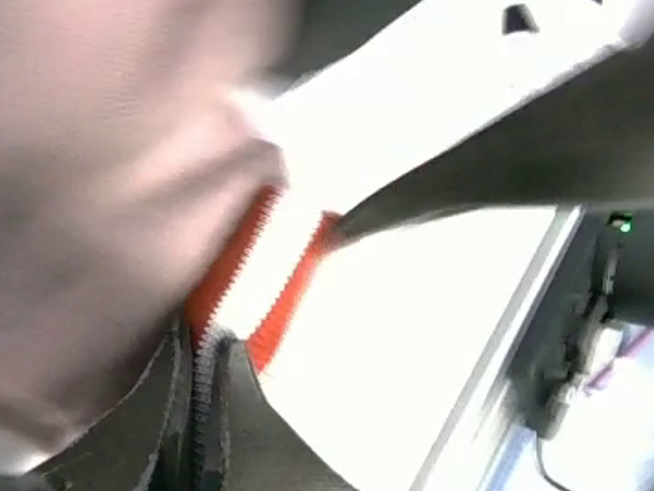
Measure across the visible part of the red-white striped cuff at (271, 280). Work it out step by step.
Physical size ≈ 2.0 cm
Opposite edges: (223, 255), (301, 296)
Size in the image = √((301 - 223)² + (296 - 255)²) = 88 px
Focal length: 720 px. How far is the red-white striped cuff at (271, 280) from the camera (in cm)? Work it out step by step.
Distance from the camera = focal length · physical size / size in the image = 720 · 2.0 / 88 = 16.4 cm
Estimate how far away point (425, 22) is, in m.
0.222
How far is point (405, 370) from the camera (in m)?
0.261
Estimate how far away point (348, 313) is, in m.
0.224
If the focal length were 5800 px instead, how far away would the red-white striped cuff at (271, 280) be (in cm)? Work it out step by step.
Distance from the camera = focal length · physical size / size in the image = 5800 · 2.0 / 88 = 131.8 cm
